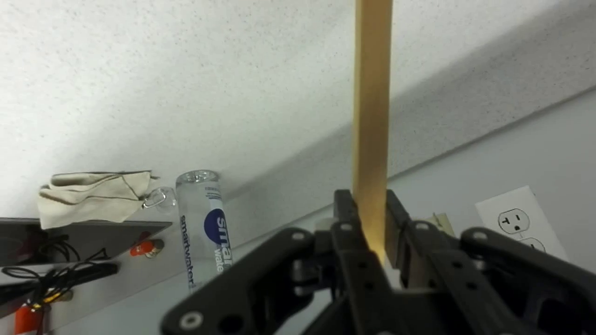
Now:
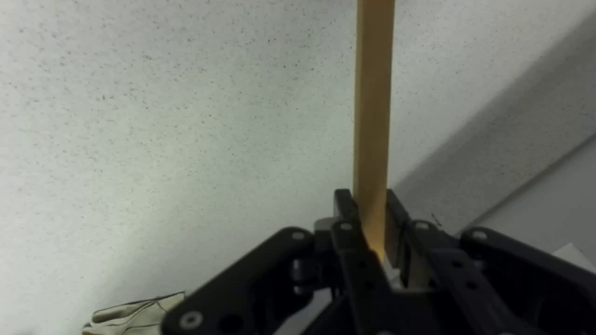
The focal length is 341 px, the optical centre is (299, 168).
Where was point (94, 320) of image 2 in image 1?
[53, 183]
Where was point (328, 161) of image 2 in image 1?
[326, 63]
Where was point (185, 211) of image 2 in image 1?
[165, 86]
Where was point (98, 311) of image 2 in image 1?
[59, 175]
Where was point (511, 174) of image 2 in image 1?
[495, 114]
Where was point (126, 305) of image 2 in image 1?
[89, 174]
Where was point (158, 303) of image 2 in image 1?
[123, 178]
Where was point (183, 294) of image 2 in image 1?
[149, 173]
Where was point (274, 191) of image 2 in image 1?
[263, 84]
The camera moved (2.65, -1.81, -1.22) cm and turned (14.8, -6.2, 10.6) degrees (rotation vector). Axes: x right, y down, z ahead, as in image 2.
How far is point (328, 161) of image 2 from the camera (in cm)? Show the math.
In image 1: (326, 63)
Lens distortion: small
With the camera's turn undone = (326, 63) rotated by (-14.8, 6.2, -10.6) degrees = (350, 147)
Disparity in x = 350 - 328 = 22 px
Pixels from centre = 350 - 299 = 51 px
Depth = (focal length · move right - pixels from centre · move ahead) / disparity = (341 · 2.65 - 51 · (-1.22)) / 22 = (903.65 - (-62.22)) / 22 = 965.87 / 22 = 43.9 cm
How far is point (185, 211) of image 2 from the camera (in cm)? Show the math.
In image 1: (165, 86)
Lens distortion: small
With the camera's turn undone = (165, 86) rotated by (-14.8, 6.2, -10.6) degrees = (204, 198)
Disparity in x = 204 - 185 = 19 px
Pixels from centre = 204 - 299 = -95 px
Depth = (focal length · move right - pixels from centre · move ahead) / disparity = (341 · 2.65 - (-95) · (-1.22)) / 19 = (903.65 - 115.9) / 19 = 787.75 / 19 = 41.5 cm
